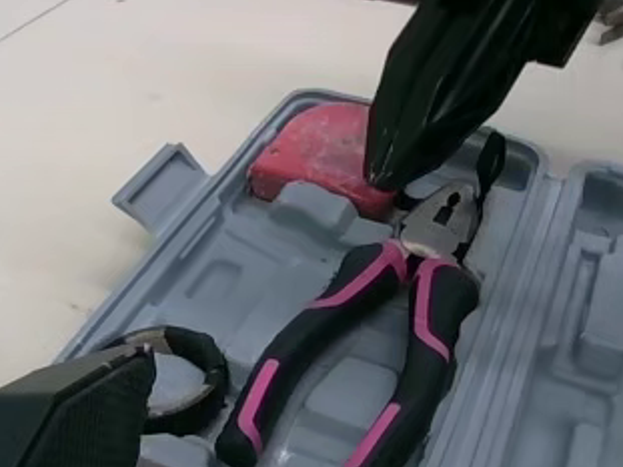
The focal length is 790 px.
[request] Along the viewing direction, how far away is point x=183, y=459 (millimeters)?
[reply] Point x=183, y=459 appears at a camera distance of 221 millimeters.
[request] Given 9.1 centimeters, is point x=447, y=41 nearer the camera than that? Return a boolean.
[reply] False
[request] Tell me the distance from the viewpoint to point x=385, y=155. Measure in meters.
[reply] Relative to the camera, point x=385, y=155 sits at a depth of 0.221 meters.
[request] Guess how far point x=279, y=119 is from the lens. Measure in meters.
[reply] The estimated depth of point x=279, y=119 from the camera is 0.359 meters.
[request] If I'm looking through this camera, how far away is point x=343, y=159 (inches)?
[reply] The distance between the lens and point x=343, y=159 is 12.9 inches.
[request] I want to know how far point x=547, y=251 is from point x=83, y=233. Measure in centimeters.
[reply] The distance separating point x=547, y=251 and point x=83, y=233 is roughly 18.4 centimeters.
